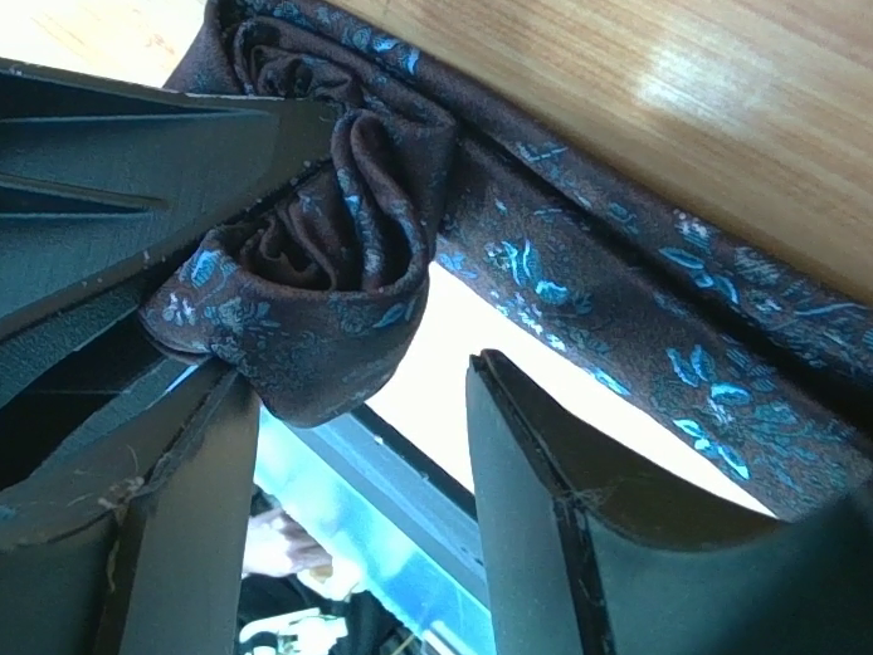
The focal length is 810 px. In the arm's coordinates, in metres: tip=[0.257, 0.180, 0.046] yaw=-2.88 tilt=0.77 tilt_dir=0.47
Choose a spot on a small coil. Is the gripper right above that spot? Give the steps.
Small coil: at (337, 240)
Going straight down, the gripper lands at: (458, 265)
Error right in the picture: about -0.010 m
Error up in the picture: about 0.024 m
Picture right, in the arm's axes = (cos(yaw), sin(yaw)) = (cos(-2.88), sin(-2.88)) = (-0.966, -0.259)
Picture up, in the arm's axes = (-sin(yaw), cos(yaw)) = (0.259, -0.966)
Move = error right * picture right + error up * picture up = -0.010 * (-0.966, -0.259) + 0.024 * (0.259, -0.966) = (0.016, -0.021) m
Goal = tip + move = (0.257, 0.180) + (0.016, -0.021) = (0.273, 0.159) m
Distance to move = sqrt(0.016^2 + (-0.021)^2) = 0.026 m
Lined up (within 0.02 m)? 0.026 >= 0.02, so no
